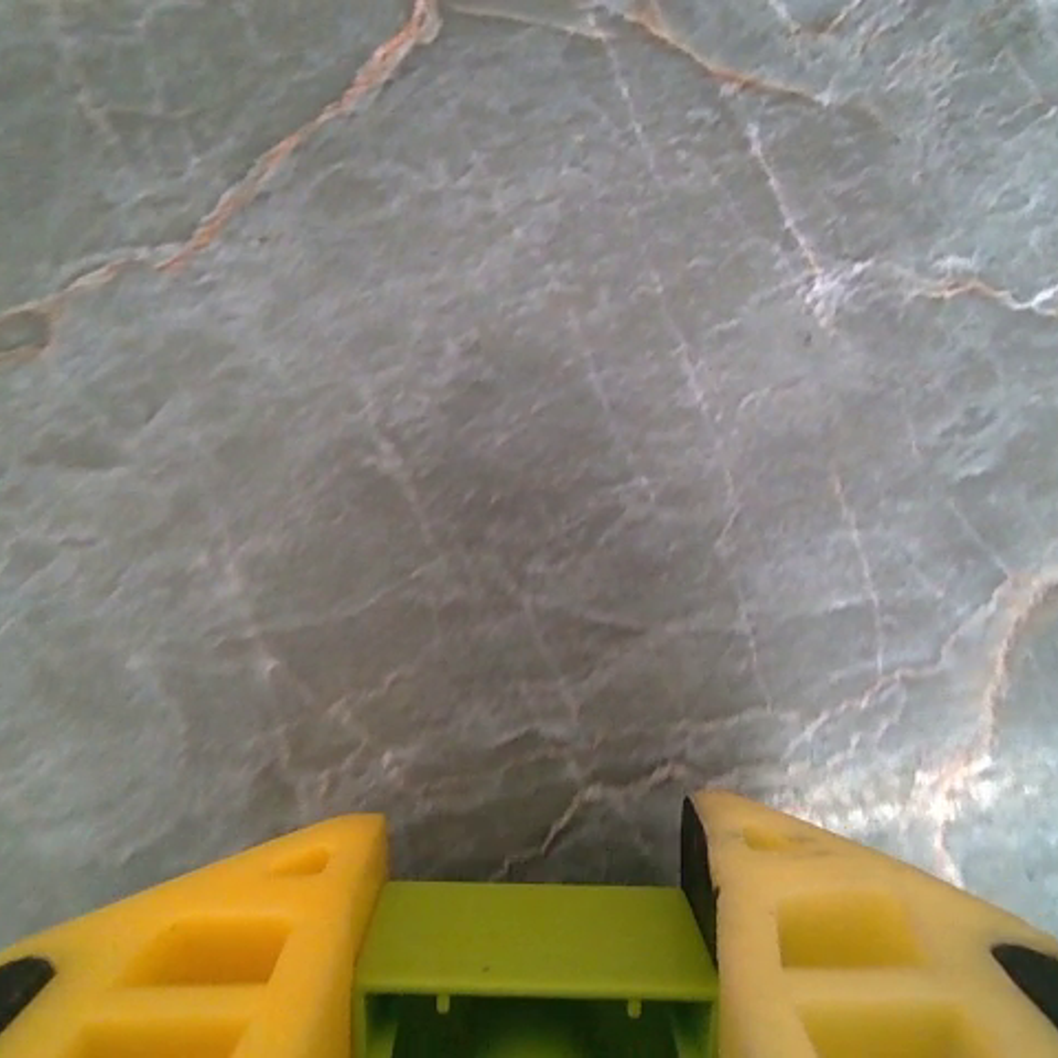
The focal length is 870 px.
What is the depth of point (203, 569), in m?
0.095
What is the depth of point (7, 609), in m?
0.094
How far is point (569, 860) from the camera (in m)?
0.099
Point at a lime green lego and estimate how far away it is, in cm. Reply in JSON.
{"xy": [483, 970], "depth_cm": 6.9}
